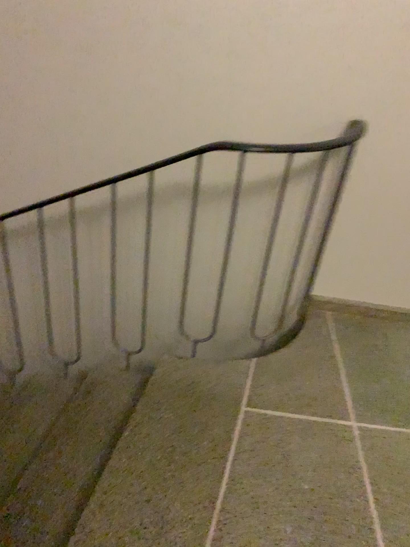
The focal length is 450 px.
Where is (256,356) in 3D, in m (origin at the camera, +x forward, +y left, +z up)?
(1.97, -0.23, -0.39)

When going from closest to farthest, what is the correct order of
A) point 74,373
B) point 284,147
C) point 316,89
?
point 316,89, point 284,147, point 74,373

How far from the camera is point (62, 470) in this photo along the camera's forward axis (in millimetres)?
1598

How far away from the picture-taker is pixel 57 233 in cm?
224

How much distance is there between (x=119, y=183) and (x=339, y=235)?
1.03 metres

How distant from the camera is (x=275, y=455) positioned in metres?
1.54

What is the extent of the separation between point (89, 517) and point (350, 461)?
0.87m

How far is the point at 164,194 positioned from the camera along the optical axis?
2.04m

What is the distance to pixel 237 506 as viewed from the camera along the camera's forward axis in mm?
1359

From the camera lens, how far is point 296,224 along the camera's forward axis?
2053mm

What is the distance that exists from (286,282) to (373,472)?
3.15 feet

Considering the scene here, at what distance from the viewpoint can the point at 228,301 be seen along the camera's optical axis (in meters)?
2.27

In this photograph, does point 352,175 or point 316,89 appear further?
point 352,175

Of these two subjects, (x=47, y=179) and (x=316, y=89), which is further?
(x=47, y=179)

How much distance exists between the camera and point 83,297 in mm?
2377

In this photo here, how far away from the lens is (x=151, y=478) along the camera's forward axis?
1.42 meters

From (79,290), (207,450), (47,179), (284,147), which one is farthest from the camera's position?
(79,290)

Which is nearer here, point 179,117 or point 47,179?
point 179,117

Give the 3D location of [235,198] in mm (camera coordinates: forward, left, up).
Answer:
(1755, -119, 267)

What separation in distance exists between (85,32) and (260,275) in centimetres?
124

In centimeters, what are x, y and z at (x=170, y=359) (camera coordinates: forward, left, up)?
(185, 14, -37)

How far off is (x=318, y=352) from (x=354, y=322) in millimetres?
288

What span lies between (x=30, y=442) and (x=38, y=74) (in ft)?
4.76
